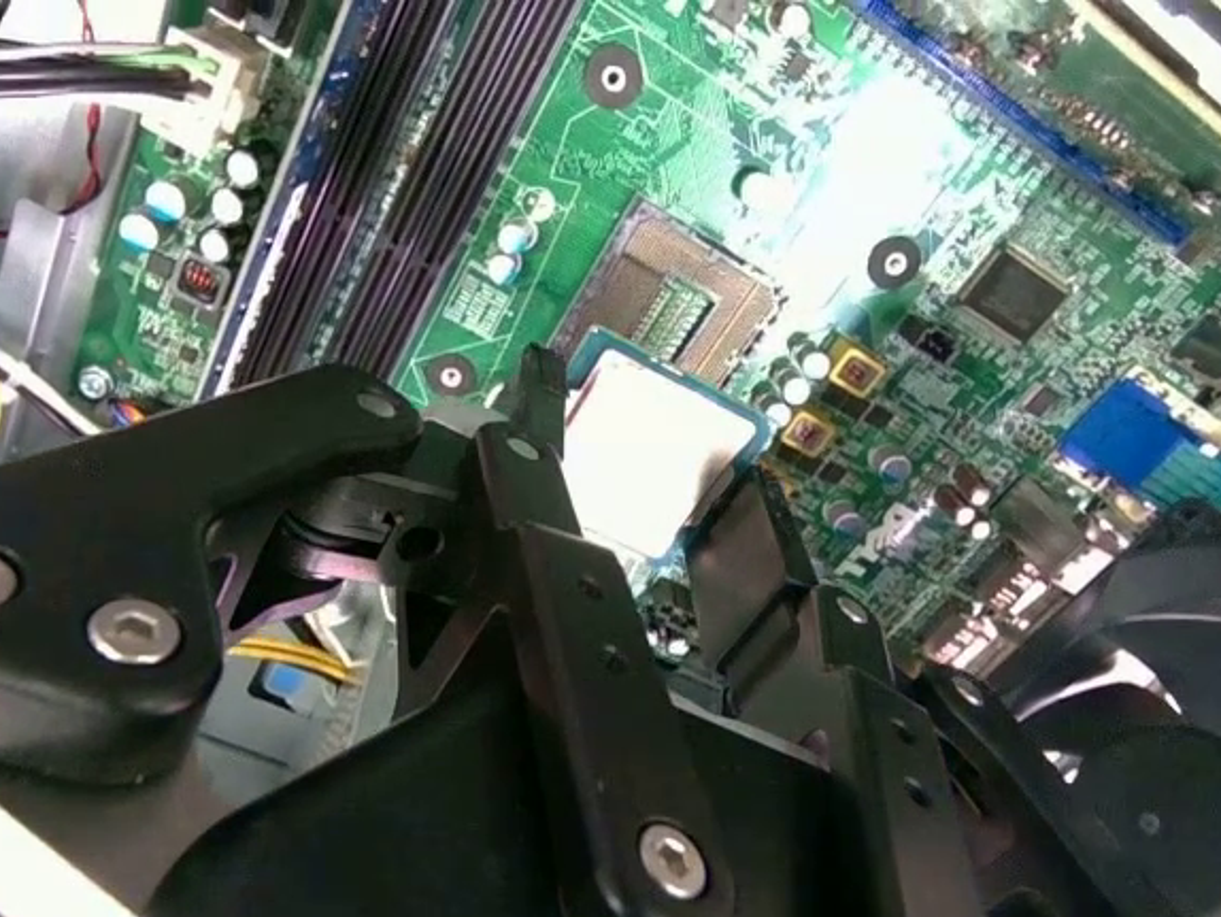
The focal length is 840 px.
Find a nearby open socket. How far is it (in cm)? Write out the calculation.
Location: (677, 296)
Opposite edges: (594, 269), (736, 355)
Apparent span = sqrt((736 - 594)^2 + (355 - 269)^2) = 166 px
Real span ≈ 3.9 cm
Distance from the camera = focal length * real span / apparent span = 840 * 3.9 / 166 = 19.7 cm
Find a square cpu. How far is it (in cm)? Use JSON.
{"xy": [641, 415], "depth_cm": 14.4}
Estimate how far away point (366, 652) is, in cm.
23.5
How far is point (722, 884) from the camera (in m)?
0.06
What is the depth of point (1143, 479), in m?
0.19
